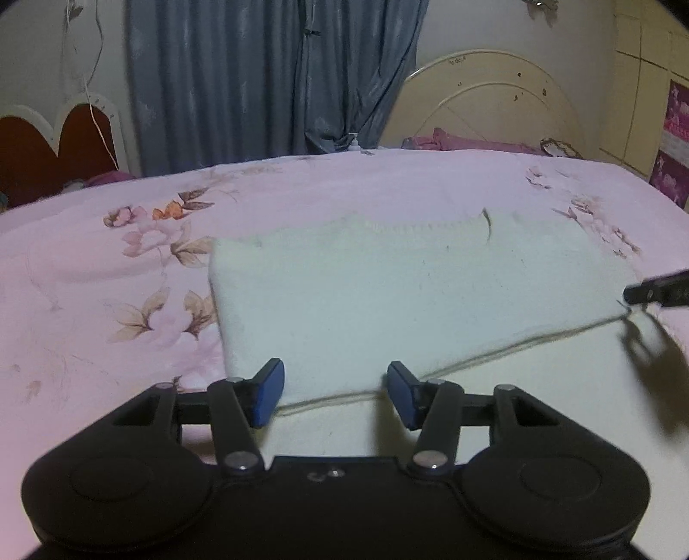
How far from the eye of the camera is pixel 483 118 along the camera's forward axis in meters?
1.536

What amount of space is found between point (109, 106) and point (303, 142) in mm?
984

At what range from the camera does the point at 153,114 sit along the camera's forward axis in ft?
3.588

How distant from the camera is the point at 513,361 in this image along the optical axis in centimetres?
17.8

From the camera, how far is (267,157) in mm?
1412

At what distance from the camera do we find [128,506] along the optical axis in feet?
0.131

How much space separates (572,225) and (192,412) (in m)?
0.462

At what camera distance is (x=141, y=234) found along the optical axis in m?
0.264

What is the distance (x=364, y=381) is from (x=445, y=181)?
0.327 metres

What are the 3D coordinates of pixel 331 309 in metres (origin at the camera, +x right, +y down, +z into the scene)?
(-0.004, 0.012, 0.207)

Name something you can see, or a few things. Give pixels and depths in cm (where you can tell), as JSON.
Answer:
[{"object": "cream headboard", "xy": [487, 104], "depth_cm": 147.9}, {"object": "red heart-shaped headboard", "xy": [52, 142]}, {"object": "white knitted garment", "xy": [409, 293], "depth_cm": 22.3}]

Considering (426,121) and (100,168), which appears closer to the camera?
(100,168)

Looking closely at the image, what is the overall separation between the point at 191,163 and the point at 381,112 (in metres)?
0.938

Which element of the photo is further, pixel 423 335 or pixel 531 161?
pixel 531 161

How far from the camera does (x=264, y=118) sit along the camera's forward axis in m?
1.286

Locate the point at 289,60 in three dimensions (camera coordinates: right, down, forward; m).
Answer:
(-0.213, -1.018, 1.132)

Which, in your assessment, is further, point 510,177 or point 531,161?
point 531,161

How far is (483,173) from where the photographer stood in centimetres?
43.9
